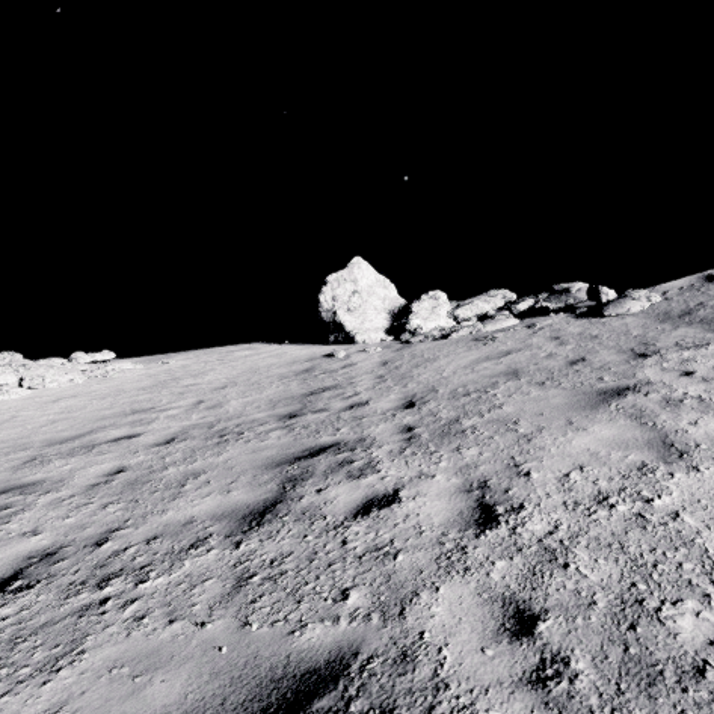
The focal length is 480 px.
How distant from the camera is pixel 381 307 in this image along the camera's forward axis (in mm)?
17319

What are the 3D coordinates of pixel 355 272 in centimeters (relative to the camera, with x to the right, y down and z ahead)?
(-5, -307, 1784)

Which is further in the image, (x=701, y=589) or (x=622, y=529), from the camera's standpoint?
(x=622, y=529)

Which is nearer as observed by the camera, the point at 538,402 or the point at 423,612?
the point at 423,612

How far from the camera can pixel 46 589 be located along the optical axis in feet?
12.6

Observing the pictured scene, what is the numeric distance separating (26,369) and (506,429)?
14452mm

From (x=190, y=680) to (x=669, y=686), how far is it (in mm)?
2370

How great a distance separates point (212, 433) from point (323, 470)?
329 cm

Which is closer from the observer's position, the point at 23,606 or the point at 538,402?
the point at 23,606

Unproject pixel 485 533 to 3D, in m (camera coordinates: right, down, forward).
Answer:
(1.02, 1.41, 3.79)

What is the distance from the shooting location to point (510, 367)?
31.3 feet

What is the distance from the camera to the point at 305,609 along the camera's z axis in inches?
121

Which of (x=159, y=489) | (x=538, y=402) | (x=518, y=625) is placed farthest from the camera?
(x=538, y=402)

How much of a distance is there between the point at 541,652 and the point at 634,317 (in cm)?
1105

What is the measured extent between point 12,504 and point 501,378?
24.9 ft

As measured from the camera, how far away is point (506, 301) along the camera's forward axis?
17.9 meters

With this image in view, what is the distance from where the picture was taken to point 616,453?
4.82 meters

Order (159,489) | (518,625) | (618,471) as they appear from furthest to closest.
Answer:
(159,489), (618,471), (518,625)

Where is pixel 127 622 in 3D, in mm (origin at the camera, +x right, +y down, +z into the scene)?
(-1553, 1804, 3214)

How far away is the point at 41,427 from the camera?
9795 millimetres

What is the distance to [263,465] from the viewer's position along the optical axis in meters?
6.14

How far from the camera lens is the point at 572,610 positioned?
2.74 metres

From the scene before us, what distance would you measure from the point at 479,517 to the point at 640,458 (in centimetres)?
185
